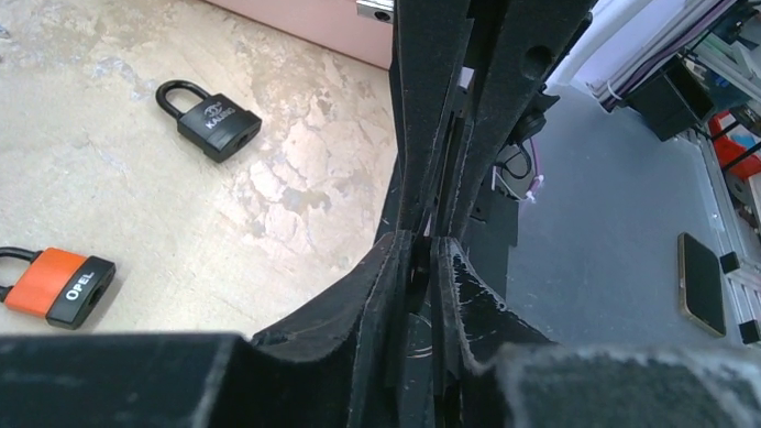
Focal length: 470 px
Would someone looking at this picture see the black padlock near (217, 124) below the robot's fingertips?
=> No
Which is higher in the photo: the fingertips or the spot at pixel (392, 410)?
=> The fingertips
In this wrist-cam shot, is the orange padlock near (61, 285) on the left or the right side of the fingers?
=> Left
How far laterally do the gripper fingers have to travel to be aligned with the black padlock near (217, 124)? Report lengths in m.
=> 0.195 m to the left
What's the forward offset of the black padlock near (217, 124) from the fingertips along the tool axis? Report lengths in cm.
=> 22.8 cm
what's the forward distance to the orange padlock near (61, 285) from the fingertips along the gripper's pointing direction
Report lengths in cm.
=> 6.5 cm
